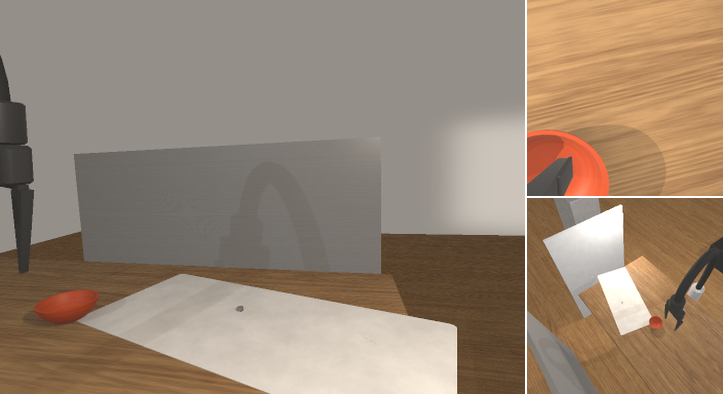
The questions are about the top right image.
The distance from the camera to the bowl is 7in.
Lining my fingers up with the bowl takes a sideways move of 4in left.
